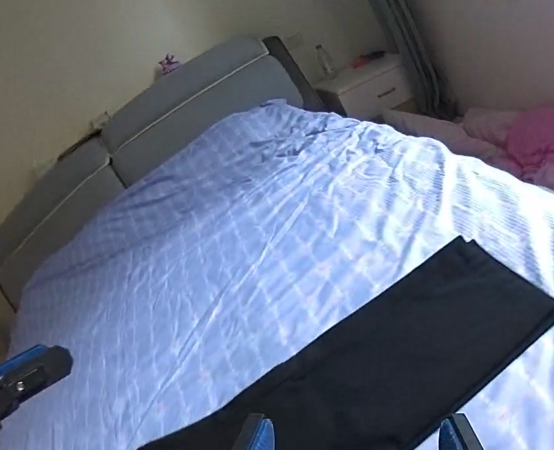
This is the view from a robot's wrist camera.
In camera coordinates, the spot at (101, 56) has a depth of 5.8 feet.
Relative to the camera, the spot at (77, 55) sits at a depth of 5.7 feet.
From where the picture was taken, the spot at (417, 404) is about 1.2 feet away.
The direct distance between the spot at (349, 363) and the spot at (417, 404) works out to 0.4 feet.
